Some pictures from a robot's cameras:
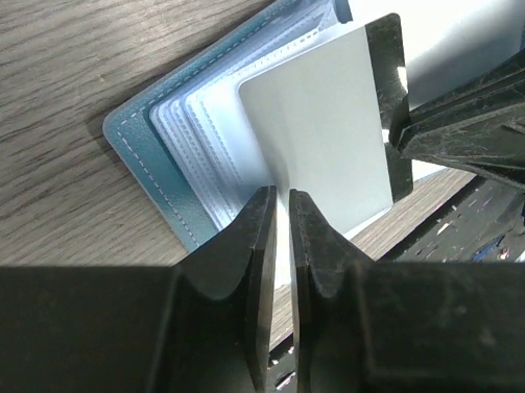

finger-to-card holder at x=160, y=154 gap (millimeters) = 42
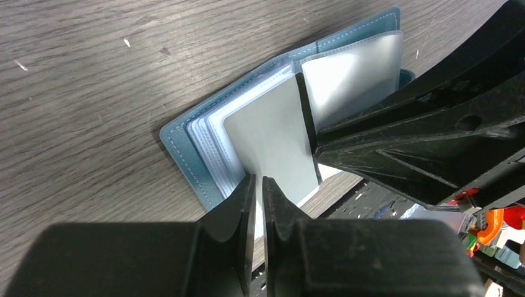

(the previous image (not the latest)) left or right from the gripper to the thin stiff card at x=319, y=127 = right
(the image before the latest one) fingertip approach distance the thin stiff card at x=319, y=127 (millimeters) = 18
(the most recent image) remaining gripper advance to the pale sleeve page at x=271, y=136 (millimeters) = 21
